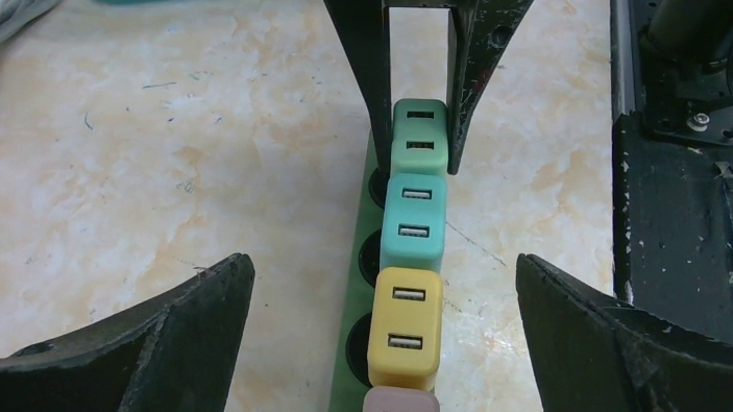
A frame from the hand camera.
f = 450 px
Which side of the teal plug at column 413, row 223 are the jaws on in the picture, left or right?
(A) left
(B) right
A
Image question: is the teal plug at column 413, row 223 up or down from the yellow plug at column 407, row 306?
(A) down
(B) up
B
